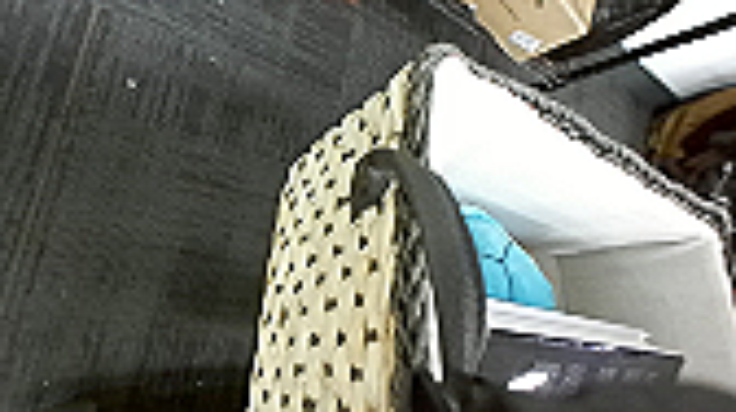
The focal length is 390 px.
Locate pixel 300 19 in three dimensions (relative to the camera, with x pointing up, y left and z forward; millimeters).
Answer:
(389, 124, 772)

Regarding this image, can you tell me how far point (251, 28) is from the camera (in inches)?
28.18

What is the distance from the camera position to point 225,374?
65.8 cm

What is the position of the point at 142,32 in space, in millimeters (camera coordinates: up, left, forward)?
(290, 347, 614)

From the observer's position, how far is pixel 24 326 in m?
0.518

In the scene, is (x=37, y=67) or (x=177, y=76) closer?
(x=37, y=67)

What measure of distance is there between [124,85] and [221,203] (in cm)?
22.8

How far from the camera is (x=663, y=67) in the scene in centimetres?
142.7

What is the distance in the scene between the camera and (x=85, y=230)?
22.06 inches

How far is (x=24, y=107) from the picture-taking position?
0.530m

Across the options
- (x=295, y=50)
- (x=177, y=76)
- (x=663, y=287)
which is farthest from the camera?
(x=295, y=50)

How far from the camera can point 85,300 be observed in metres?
0.556

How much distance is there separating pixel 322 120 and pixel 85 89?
390 mm

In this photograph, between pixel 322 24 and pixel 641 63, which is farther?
pixel 641 63

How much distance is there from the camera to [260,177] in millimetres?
711

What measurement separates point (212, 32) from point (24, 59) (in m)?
0.269

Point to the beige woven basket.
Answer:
[330,295]

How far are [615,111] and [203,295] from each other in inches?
61.98
